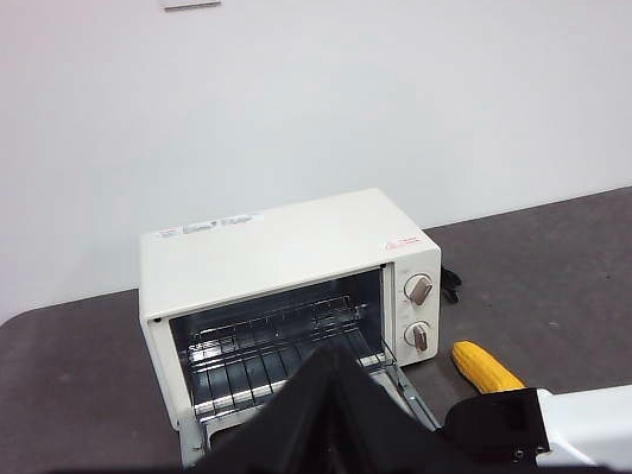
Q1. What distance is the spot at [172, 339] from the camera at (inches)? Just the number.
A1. 23.9

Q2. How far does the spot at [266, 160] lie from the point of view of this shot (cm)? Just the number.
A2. 97.4

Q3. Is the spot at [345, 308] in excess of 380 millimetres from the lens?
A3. Yes.

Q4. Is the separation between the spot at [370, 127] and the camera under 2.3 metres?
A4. Yes.

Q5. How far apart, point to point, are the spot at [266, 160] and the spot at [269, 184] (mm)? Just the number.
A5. 46

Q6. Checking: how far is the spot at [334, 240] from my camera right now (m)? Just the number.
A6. 0.688

